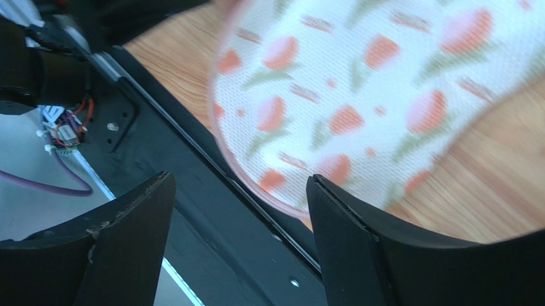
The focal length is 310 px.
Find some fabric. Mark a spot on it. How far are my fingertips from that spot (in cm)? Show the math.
Where the fingertips would meet: pixel (239, 180), depth: about 14.9 cm
Fabric: pixel (368, 61), depth: about 20.1 cm
Forward = object depth - fingertip depth = 20.1 - 14.9 = 5.2 cm
Right of the fingertips: about 8.5 cm
Down from the fingertips: about -7.2 cm
Distance = sqrt(forward^2 + right^2 + down^2) = sqrt(5.2^2 + 8.5^2 + (-7.2)^2) = 12.3 cm
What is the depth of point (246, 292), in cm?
30.3
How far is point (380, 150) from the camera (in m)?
0.211
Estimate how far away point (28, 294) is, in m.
0.054
